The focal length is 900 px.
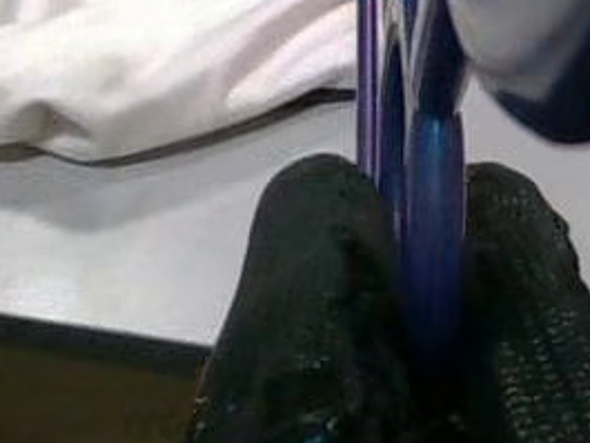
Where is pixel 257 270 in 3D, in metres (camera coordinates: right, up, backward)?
(-0.003, -0.004, -0.072)

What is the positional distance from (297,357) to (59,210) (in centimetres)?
23.5

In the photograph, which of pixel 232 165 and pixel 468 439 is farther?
pixel 232 165

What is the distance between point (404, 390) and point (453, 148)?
0.064 ft

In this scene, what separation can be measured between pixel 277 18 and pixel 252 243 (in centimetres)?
23.7

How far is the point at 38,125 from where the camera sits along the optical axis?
0.932 ft

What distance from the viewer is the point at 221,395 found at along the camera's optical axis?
0.063 metres

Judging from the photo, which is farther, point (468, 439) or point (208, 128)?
point (208, 128)

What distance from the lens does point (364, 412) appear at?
0.059 metres

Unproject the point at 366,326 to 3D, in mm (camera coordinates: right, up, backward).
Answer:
(5, -7, -64)

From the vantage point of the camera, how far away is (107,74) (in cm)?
27.9

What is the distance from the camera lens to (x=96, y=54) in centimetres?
28.1

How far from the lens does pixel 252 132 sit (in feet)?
0.990

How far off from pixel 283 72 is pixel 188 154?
0.041 meters

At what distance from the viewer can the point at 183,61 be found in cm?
28.7

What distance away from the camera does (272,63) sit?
11.78 inches

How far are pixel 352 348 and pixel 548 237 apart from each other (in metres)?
0.021

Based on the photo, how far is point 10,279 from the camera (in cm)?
26.7

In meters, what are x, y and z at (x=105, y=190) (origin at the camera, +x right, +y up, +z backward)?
(-0.059, 0.010, -0.288)
